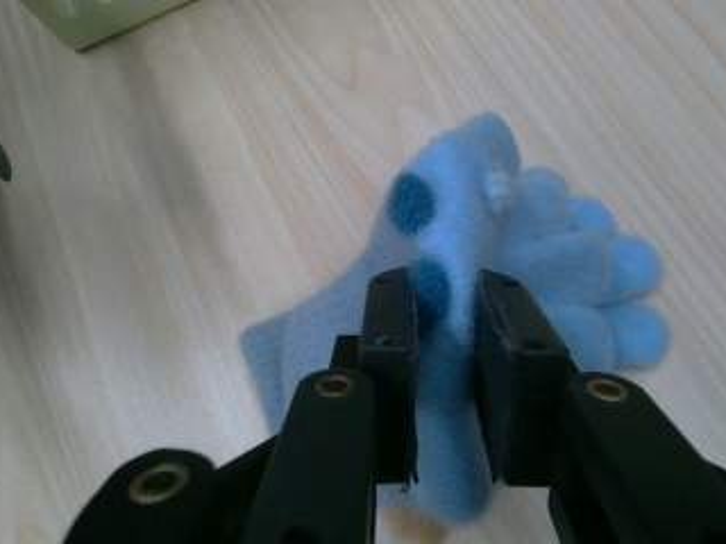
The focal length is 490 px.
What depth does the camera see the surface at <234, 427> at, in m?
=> Approximately 0.165 metres.
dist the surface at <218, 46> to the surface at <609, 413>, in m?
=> Around 0.222 metres, point to point.
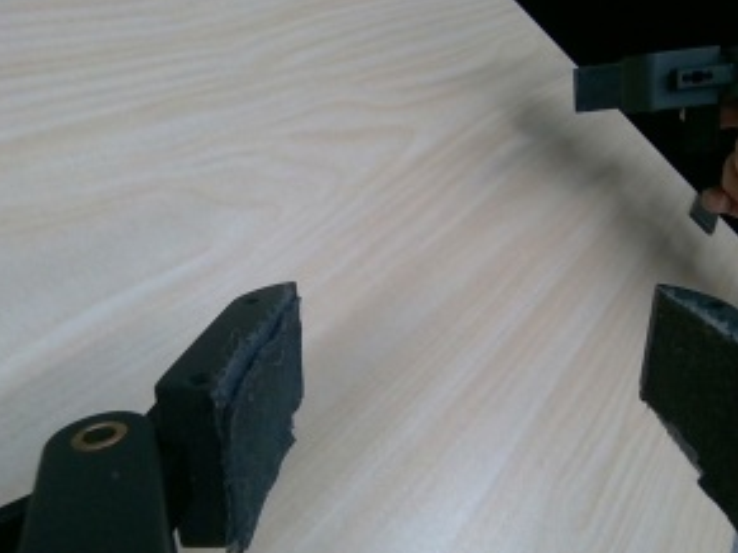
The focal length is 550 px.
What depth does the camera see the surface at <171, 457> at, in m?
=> Approximately 0.069 metres.
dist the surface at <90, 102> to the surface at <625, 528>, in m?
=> Around 0.249 metres, point to point.
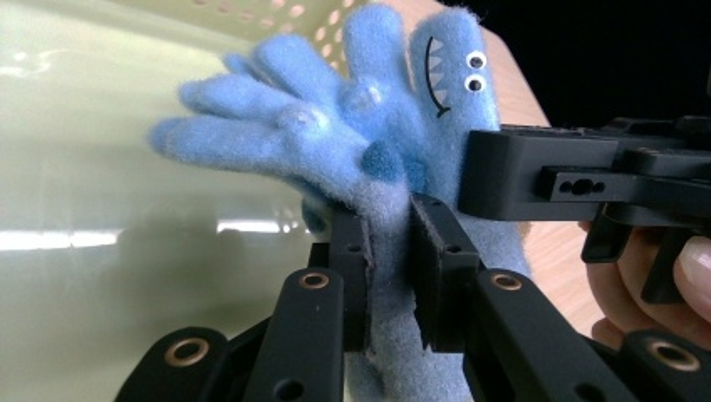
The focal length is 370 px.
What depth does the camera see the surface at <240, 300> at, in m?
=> Approximately 0.180 metres.
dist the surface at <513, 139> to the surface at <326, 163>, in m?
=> Around 0.044 metres, point to point.
